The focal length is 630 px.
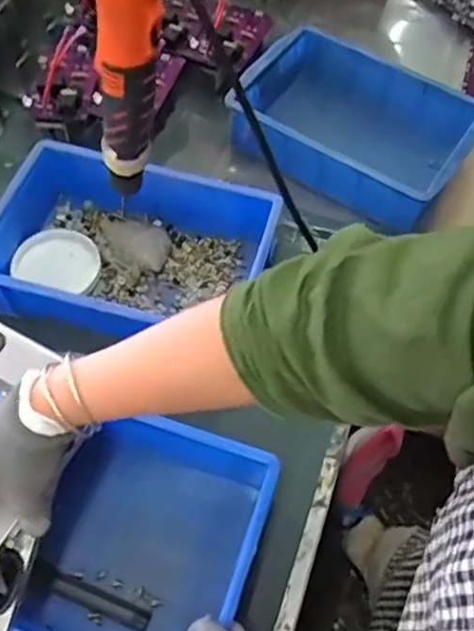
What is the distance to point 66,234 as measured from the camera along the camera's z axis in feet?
2.462

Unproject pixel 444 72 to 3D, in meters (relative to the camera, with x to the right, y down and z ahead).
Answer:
(0.332, -0.389, 0.989)

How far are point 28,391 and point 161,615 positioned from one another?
0.855 feet

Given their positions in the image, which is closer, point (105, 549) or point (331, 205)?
point (105, 549)

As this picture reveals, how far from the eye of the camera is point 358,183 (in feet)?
2.494

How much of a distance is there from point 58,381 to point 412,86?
0.600 metres

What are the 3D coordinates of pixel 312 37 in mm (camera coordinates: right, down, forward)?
(101, -375, 839)

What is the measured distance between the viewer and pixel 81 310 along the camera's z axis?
2.166 ft

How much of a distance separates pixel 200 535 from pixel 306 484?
4.55 inches

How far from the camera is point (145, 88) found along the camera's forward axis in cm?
47.6

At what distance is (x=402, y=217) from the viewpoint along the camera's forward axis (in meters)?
0.771

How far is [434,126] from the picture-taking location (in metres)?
0.815

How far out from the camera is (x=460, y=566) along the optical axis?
0.282m

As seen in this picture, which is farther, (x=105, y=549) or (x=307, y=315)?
(x=105, y=549)

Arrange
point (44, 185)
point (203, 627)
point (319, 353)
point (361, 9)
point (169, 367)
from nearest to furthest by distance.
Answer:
point (319, 353), point (169, 367), point (203, 627), point (44, 185), point (361, 9)

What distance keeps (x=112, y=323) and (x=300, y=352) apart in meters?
0.348

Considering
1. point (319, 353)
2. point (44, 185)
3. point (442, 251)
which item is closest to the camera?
point (442, 251)

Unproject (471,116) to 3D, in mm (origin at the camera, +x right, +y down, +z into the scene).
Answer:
(302, -257, 795)

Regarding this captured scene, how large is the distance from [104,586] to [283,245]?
0.430 m

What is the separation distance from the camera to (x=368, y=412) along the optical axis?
1.187ft

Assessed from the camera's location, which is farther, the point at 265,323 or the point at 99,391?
the point at 99,391

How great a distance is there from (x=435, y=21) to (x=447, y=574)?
93.2 centimetres

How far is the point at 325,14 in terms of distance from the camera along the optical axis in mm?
1079
